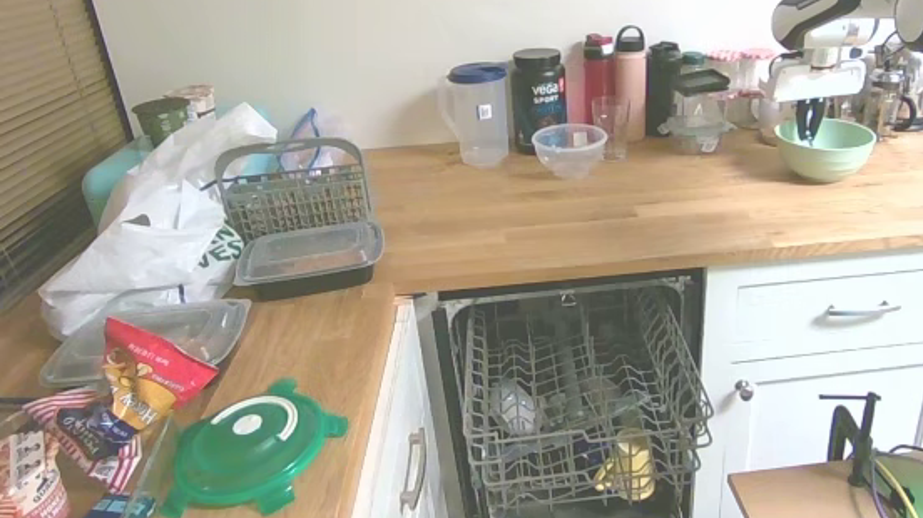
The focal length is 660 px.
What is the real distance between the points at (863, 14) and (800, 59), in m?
0.296
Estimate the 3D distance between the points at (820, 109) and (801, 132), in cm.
6.0
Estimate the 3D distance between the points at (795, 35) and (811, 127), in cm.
29.2
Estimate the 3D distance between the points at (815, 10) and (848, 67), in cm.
29.1
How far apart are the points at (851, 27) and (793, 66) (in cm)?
15.7
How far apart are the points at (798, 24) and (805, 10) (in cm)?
2.8
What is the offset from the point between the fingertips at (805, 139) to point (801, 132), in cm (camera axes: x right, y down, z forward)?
-1.1, -1.3, -0.9
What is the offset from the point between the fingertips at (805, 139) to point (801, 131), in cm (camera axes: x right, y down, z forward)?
-1.2, -1.7, -1.1
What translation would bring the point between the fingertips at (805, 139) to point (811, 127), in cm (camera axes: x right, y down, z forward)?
0.5, -2.3, -2.3
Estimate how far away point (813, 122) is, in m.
1.360
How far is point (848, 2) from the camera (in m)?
0.995
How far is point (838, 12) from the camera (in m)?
1.020
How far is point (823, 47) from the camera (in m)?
1.176
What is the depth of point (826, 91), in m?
1.324
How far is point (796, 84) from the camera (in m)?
1.305
